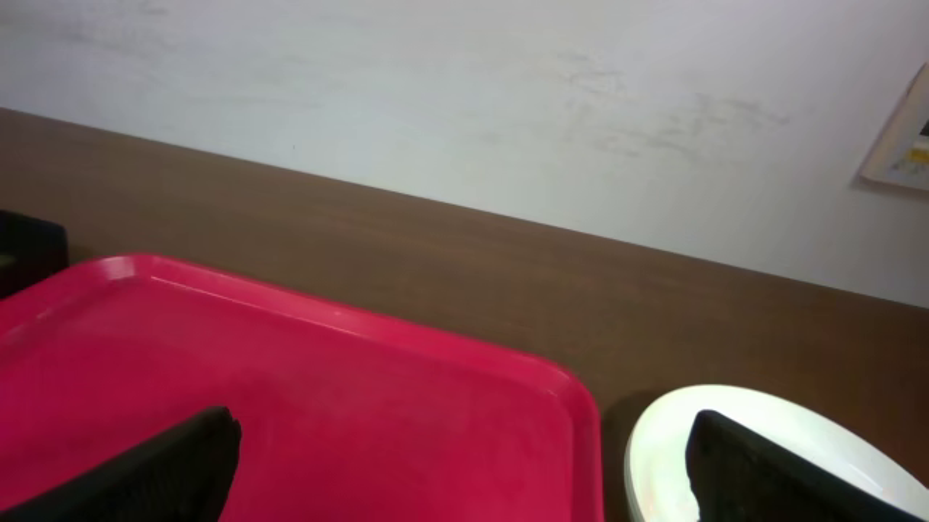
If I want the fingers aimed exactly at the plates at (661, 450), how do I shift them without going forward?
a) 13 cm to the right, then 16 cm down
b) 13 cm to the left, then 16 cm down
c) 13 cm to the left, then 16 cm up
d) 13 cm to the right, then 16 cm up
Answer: a) 13 cm to the right, then 16 cm down
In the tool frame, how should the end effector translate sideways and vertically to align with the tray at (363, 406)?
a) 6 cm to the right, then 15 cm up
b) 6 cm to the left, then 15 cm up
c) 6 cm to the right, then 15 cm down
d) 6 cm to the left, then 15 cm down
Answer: d) 6 cm to the left, then 15 cm down
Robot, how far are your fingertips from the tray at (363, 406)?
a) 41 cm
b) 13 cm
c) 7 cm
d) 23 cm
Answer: d) 23 cm
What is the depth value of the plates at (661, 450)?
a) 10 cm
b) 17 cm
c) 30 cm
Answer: c) 30 cm
